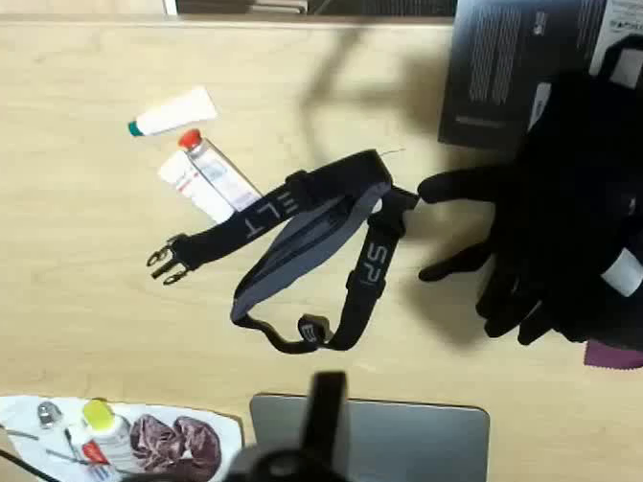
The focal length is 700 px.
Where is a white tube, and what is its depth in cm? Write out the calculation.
Pixel: (191, 108)
Edges: (130, 123), (211, 101)
Size in the image = sqrt((211 - 130)^2 + (123 - 101)^2) = 84 px
Real size ≈ 6.5 cm
Distance = focal length * real size / size in the image = 700 * 6.5 / 84 = 54.2 cm
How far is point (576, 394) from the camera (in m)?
0.67
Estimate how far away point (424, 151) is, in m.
0.54
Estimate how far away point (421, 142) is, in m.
0.53
